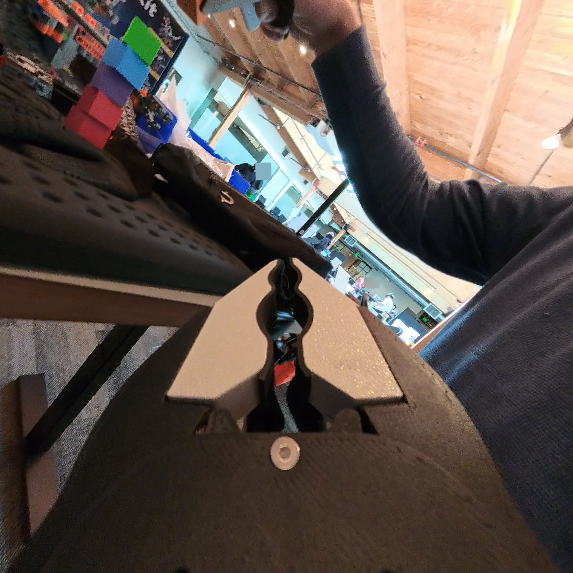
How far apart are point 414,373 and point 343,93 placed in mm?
378

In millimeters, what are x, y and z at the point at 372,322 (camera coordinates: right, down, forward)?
(31, 13, 88)

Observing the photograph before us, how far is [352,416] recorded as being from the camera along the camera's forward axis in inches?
2.31

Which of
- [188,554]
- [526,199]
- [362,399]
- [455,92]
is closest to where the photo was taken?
[188,554]

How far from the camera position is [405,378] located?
0.224ft

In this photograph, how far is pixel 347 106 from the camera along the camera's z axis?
1.068 ft

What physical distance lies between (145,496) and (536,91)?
357.7 centimetres

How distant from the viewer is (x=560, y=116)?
7.091ft

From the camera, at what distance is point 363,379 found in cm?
6.8

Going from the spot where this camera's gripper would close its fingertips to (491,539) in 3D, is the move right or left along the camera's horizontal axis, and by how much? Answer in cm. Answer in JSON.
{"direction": "right", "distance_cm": 3.3}

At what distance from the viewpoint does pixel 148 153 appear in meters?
0.511

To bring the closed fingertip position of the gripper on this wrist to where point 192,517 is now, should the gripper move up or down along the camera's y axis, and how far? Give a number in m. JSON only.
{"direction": "down", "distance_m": 0.055}

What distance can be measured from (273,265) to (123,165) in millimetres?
302

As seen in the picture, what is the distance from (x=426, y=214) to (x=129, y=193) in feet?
1.304

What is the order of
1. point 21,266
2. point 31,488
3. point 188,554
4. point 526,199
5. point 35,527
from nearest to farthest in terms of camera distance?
point 188,554 < point 21,266 < point 526,199 < point 35,527 < point 31,488

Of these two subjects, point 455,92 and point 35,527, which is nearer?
point 35,527

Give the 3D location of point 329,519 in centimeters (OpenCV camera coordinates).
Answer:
(0.7, 4.0, 4.1)

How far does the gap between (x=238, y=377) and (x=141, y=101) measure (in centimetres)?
42.4

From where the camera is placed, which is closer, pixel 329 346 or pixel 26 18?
pixel 329 346

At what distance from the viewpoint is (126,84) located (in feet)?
0.814

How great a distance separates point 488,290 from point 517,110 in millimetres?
3448

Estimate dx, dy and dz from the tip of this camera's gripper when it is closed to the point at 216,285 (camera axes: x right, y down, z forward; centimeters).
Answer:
(-7.2, 1.4, 9.6)

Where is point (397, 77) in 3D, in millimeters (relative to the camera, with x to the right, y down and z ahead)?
(1379, -2593, 2982)

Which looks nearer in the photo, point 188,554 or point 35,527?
point 188,554

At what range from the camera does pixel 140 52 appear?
0.237 m

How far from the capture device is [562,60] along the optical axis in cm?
186.5

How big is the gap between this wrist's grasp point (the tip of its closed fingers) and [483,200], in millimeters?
343
